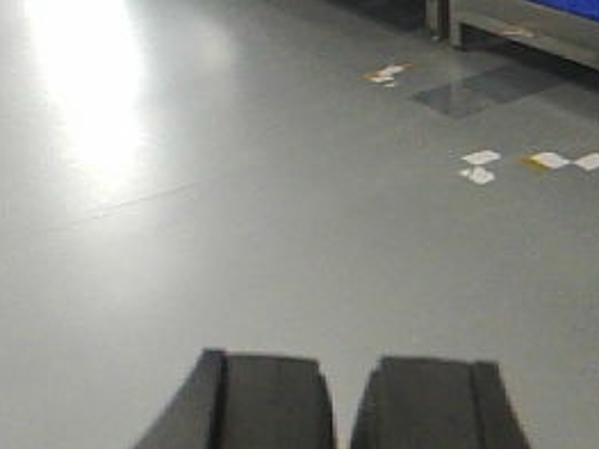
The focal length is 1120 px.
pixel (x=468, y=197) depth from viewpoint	206.3 cm
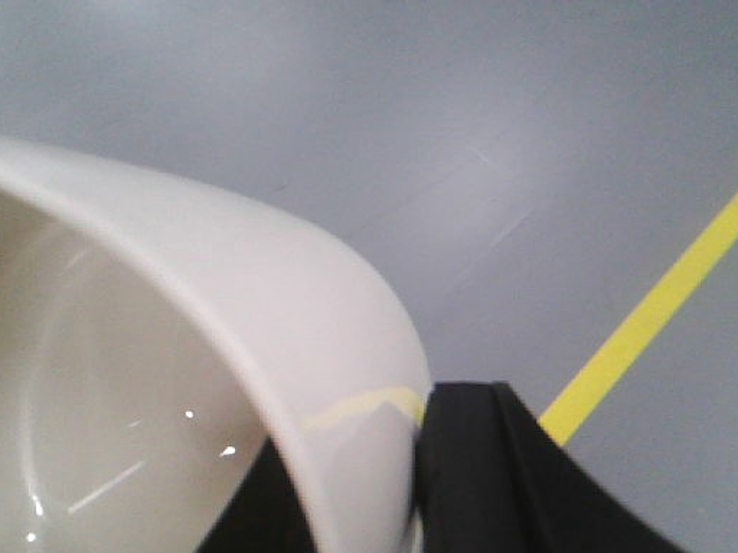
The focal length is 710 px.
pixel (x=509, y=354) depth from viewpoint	104.4 cm
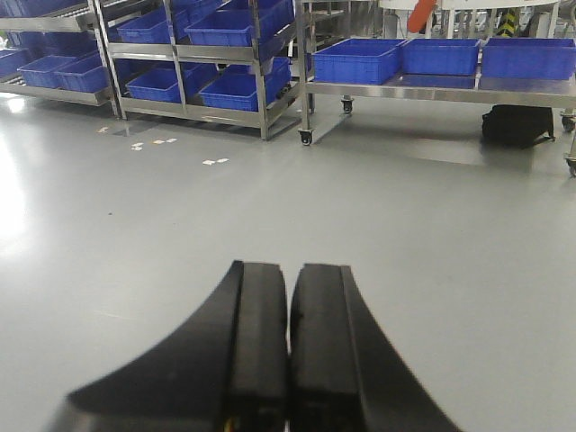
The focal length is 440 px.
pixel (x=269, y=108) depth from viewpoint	281.5 cm
